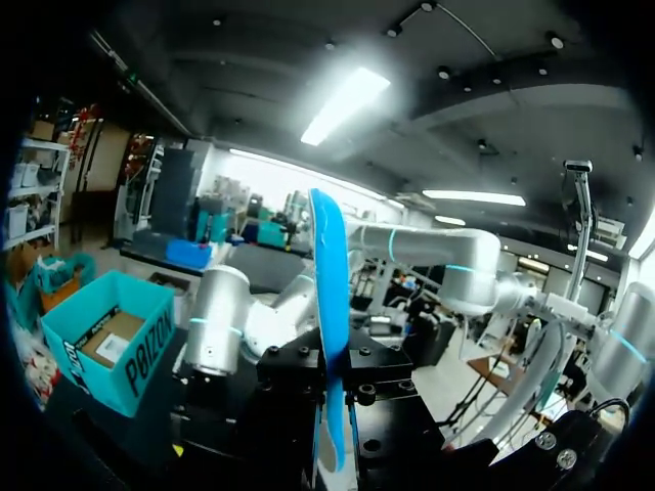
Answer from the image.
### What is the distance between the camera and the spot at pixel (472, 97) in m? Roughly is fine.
1.4 m.

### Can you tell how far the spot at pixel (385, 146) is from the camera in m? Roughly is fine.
3.6 m.

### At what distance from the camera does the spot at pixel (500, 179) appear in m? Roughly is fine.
3.0 m.

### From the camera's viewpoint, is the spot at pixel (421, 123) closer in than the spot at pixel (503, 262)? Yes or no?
Yes.

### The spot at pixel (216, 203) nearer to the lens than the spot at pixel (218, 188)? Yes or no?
Yes.

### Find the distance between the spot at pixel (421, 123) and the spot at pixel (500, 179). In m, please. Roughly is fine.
2.2 m.

